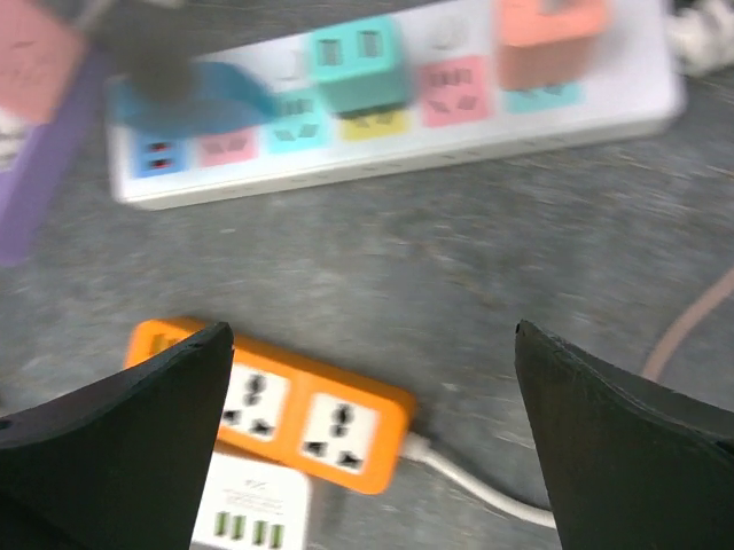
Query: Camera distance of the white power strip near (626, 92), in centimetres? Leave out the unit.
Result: 22.6
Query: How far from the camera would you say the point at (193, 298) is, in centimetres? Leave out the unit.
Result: 30.6
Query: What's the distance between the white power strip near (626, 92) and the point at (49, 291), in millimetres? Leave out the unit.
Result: 361
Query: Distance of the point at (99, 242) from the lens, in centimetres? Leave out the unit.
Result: 32.5
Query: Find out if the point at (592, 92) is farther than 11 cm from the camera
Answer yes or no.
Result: Yes.
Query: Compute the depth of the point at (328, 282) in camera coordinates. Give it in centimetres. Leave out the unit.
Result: 28.7
